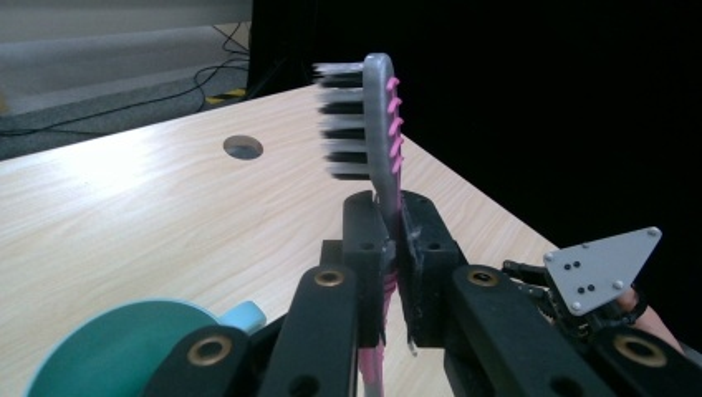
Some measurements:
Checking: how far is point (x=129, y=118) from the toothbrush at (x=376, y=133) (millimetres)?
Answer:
1585 mm
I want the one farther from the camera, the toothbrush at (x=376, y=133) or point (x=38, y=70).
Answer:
point (x=38, y=70)
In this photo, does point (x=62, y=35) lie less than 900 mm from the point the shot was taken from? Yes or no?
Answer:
no
